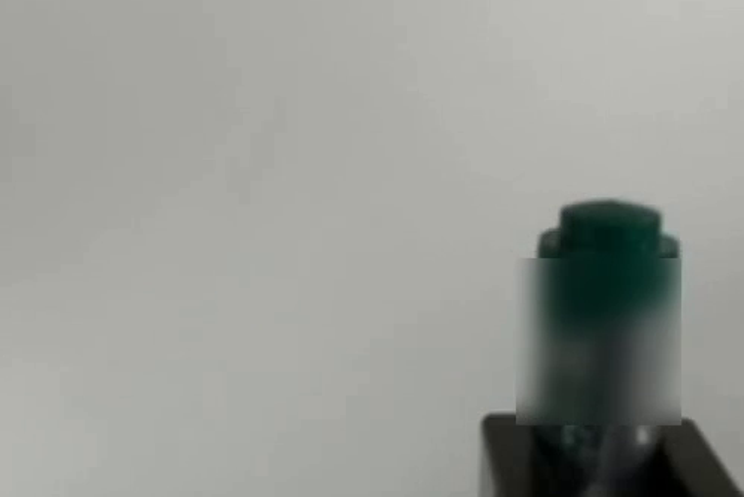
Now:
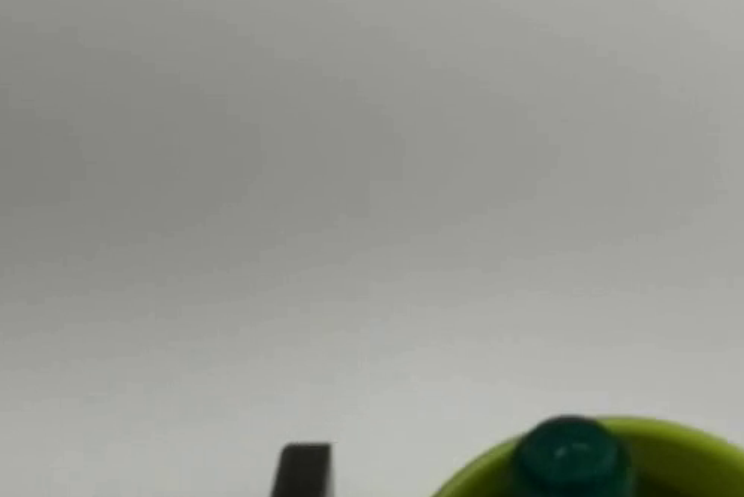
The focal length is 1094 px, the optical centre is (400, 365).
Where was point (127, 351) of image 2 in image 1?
[538, 26]
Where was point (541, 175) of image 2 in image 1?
out of view
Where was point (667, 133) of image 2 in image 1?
out of view
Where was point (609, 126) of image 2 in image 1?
out of view
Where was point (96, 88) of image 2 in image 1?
out of view
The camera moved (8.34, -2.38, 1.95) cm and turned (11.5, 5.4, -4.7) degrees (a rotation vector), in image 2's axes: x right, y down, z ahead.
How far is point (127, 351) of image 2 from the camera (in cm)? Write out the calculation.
Match in image 1: (538, 26)
Lens distortion: small
Corrected for the turn = (538, 26) rotated by (-11.5, -5.4, 4.7) degrees = (448, 265)
Parallax in x = 448 - 127 = 321 px
Pixels from centre = 448 - 400 = 48 px
Depth = (focal length × move right - pixels from centre × move ahead) / parallax = (1094 × 8.34 - 48 × 1.95) / 321 = (9123.96 - 93.6) / 321 = 9030.36 / 321 = 28.1 cm
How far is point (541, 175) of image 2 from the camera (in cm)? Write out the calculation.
Match in image 1: out of view, so can't triangulate
Depth ≈ 29.6 cm
